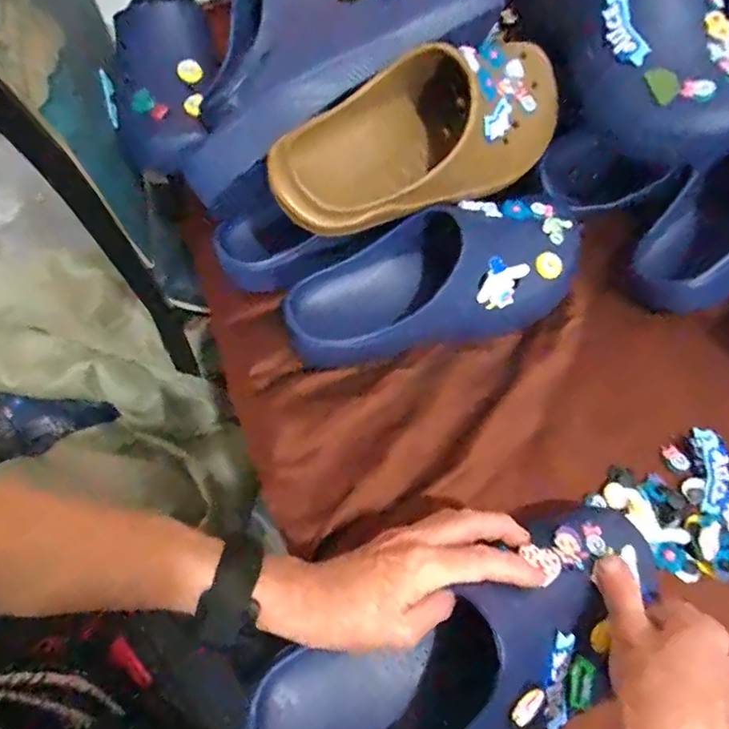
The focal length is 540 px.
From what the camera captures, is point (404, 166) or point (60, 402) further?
point (60, 402)

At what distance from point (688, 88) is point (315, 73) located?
14.06 inches

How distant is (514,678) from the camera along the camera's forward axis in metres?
0.308

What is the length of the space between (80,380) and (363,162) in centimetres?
70.1

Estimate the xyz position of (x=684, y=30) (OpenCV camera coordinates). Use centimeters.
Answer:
(26.0, -27.1, 43.8)

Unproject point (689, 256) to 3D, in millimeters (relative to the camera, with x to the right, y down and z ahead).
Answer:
(299, -99, 495)

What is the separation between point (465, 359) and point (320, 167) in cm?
20.9

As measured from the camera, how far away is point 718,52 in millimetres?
434

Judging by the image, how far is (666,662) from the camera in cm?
28.2

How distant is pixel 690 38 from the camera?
438 mm

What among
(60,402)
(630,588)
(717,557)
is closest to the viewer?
(630,588)

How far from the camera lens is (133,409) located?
93.8cm

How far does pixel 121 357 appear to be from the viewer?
35.87 inches

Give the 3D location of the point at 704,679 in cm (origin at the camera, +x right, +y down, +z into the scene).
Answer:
(17.7, 16.4, 28.0)

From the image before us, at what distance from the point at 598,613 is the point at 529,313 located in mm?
257

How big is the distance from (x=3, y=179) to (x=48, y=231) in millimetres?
154

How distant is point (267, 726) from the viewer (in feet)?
1.083

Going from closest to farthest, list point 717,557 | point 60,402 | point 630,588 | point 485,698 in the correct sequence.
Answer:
point 485,698
point 630,588
point 717,557
point 60,402

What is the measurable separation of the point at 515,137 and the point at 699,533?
364 mm

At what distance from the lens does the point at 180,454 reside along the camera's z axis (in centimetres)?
95.8

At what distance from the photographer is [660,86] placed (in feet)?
1.410

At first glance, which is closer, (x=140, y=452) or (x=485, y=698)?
(x=485, y=698)

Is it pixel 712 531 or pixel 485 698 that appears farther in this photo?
pixel 712 531
